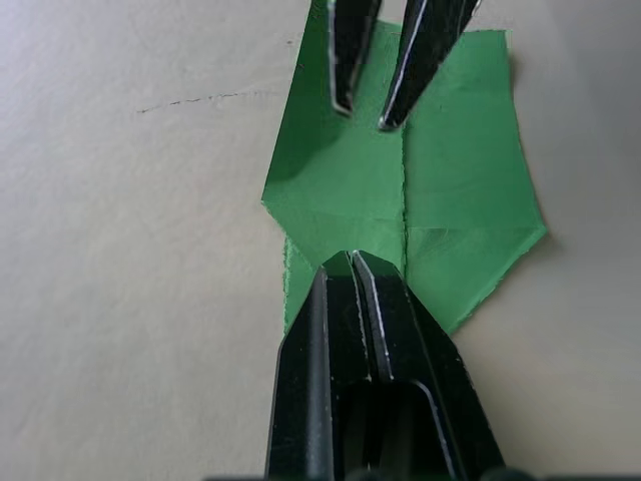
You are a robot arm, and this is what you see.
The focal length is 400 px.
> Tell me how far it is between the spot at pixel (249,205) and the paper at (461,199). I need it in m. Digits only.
0.062
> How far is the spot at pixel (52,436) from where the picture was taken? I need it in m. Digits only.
0.092
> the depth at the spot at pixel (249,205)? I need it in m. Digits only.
0.117
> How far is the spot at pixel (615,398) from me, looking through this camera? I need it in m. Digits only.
0.092
